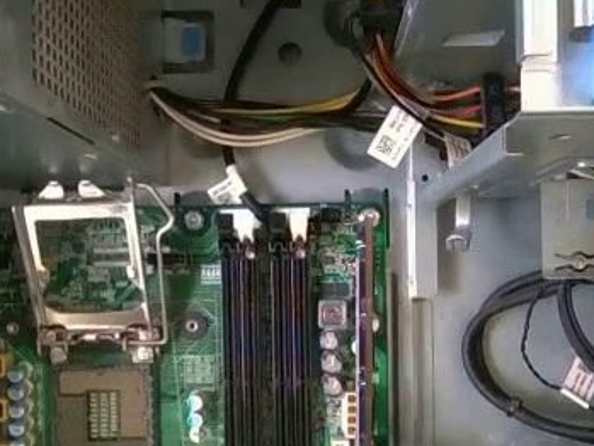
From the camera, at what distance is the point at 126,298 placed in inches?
10.98

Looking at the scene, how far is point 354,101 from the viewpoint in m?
0.277

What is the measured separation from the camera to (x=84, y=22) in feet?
0.648

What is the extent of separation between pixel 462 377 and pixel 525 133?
0.164m

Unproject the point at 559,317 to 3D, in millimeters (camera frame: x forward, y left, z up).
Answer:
(286, -114, -41)

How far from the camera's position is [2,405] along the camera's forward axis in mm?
271

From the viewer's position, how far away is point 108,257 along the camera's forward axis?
0.281 m

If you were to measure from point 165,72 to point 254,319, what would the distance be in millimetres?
112

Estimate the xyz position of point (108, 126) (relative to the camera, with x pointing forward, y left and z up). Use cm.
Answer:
(21.5, 5.9, 2.9)

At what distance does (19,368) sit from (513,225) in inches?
8.52

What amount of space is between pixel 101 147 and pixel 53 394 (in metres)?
0.122

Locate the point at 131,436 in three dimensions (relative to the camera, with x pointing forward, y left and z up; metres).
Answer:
(0.273, 0.068, -0.089)

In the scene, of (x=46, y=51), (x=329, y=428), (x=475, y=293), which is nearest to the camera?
(x=46, y=51)

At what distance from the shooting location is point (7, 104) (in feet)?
0.497

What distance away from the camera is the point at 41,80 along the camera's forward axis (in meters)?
0.164

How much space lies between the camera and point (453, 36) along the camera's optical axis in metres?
0.223

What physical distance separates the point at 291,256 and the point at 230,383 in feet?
0.189

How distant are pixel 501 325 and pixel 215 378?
0.411 feet

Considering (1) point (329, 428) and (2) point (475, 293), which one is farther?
(2) point (475, 293)

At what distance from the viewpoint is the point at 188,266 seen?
0.279 meters

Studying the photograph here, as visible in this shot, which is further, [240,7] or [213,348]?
[240,7]

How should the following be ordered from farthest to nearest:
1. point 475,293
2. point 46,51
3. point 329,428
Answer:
point 475,293
point 329,428
point 46,51
